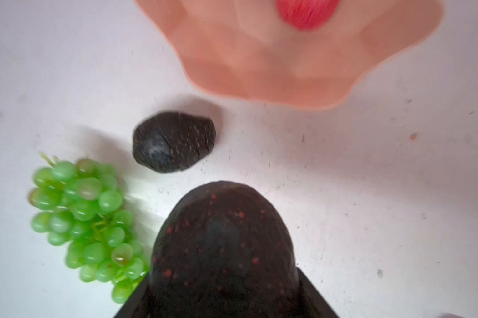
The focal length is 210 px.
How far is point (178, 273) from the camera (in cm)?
6.5
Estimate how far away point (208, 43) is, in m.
0.207
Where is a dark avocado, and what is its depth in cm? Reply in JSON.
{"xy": [222, 249], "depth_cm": 6.5}
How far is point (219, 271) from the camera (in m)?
0.064
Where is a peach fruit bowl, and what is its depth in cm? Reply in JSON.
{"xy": [257, 64], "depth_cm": 21.1}
